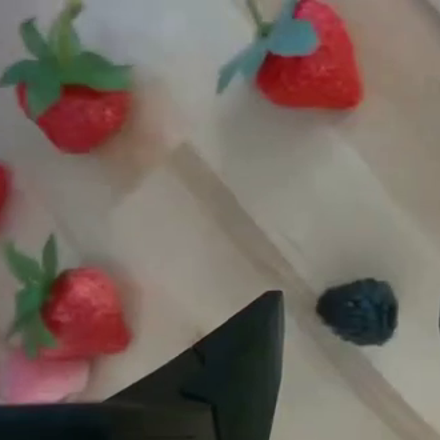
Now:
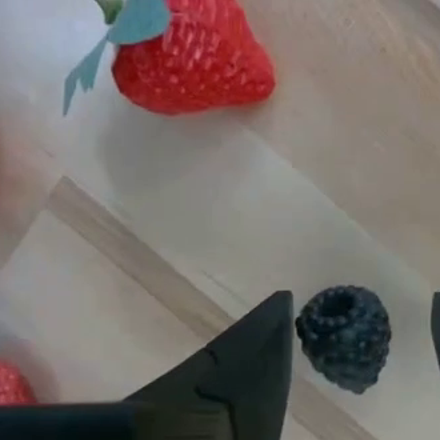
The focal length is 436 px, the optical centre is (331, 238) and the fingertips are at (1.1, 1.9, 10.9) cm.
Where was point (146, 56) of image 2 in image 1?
[289, 65]
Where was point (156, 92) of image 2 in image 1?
[285, 90]
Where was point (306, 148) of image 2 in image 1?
[375, 148]
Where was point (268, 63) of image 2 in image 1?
[362, 82]
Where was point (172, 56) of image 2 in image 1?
[305, 68]
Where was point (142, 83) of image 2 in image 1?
[278, 82]
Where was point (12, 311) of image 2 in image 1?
[117, 237]
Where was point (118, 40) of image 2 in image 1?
[272, 49]
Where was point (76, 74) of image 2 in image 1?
[235, 64]
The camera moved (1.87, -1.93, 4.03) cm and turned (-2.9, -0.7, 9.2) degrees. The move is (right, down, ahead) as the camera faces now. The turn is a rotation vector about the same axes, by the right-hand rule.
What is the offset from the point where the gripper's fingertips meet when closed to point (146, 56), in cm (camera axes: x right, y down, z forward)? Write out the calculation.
Same point in image 1: (289, 65)
Lens distortion: small
With the camera's turn undone = (289, 65) rotated by (2.9, 0.7, -9.2) degrees = (264, 48)
Shift in x = 264 - 146 = 118 px
Pixels from centre = 264 - 331 = -67 px
Depth = (focal length × move right - pixels from centre × move ahead) / shift = (436 × 1.87 - (-67) × 4.03) / 118 = (815.32 - (-270.01)) / 118 = 1085.33 / 118 = 9.2 cm
Right of the camera = (x - centre x) × depth / focal length = (146 - 331) × 9.2 / 436 = -3.9 cm
Down from the camera = (y - centre y) × depth / focal length = (56 - 238) × 9.2 / 436 = -3.8 cm
From the fingertips = (right, down, depth) - fingertips = (-3.9, -3.8, 9.2) - (1.1, 1.9, 10.9) = (-5.0, -5.7, -1.7) cm
Between the fingers? no
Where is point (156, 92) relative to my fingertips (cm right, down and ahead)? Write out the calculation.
Same point in image 1: (285, 90)
Lens distortion: small
With the camera's turn undone = (285, 90) rotated by (2.9, 0.7, -9.2) degrees = (264, 74)
Shift in x = 264 - 156 = 108 px
Pixels from centre = 264 - 331 = -67 px
Depth = (focal length × move right - pixels from centre × move ahead) / shift = (436 × 1.87 - (-67) × 4.03) / 108 = (815.32 - (-270.01)) / 108 = 1085.33 / 108 = 10.0 cm
Right of the camera = (x - centre x) × depth / focal length = (156 - 331) × 10.0 / 436 = -4.0 cm
Down from the camera = (y - centre y) × depth / focal length = (92 - 238) × 10.0 / 436 = -3.3 cm
From the fingertips = (right, down, depth) - fingertips = (-4.0, -3.3, 10.0) - (1.1, 1.9, 10.9) = (-5.1, -5.2, -0.9) cm
Between the fingers? no
